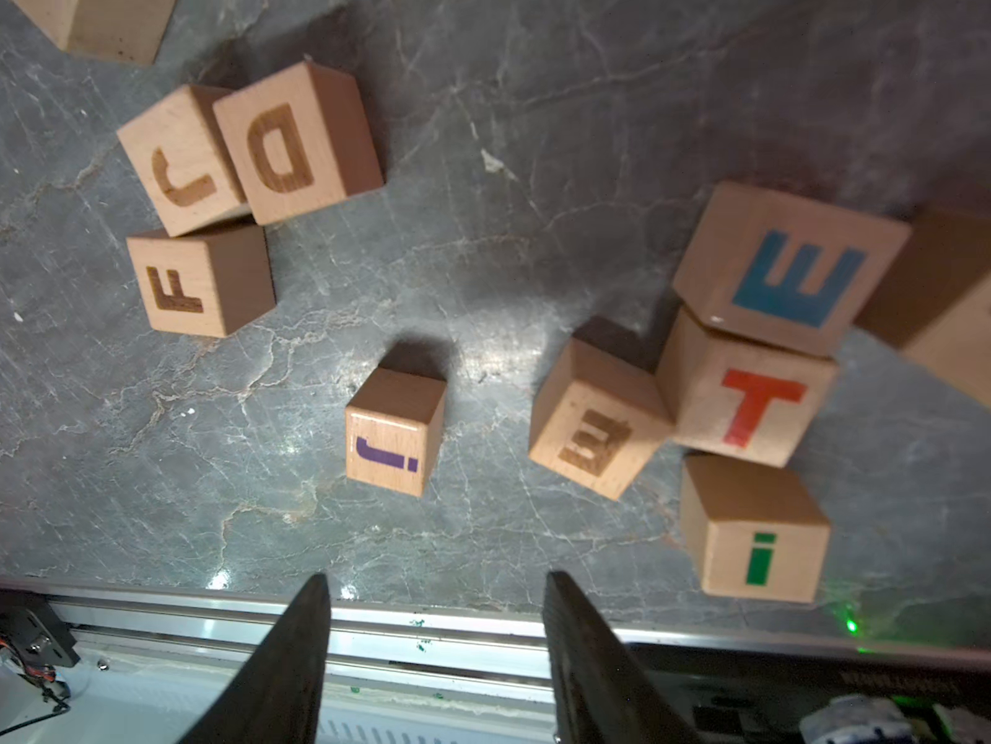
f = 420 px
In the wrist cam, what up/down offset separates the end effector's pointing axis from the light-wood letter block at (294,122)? up 9.2 cm
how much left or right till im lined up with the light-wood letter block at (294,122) left 3.6 cm
